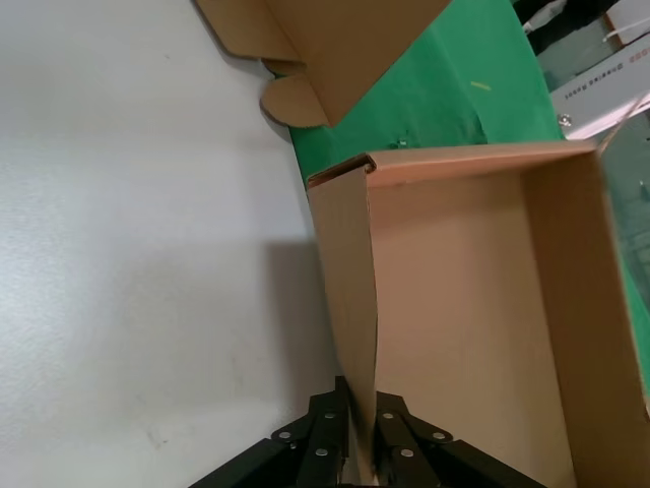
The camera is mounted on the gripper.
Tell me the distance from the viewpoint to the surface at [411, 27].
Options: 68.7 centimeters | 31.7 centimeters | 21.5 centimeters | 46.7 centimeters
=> 21.5 centimeters
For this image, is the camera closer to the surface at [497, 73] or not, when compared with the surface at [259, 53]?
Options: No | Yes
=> No
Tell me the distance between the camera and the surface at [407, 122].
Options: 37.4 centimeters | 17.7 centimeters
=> 37.4 centimeters
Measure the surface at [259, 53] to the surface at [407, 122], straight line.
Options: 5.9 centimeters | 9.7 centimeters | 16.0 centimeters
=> 16.0 centimeters
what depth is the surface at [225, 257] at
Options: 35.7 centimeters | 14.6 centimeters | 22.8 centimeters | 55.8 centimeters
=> 22.8 centimeters
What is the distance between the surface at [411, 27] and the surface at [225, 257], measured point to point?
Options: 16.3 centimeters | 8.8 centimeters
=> 16.3 centimeters
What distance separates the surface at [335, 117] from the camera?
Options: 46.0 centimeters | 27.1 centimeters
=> 27.1 centimeters
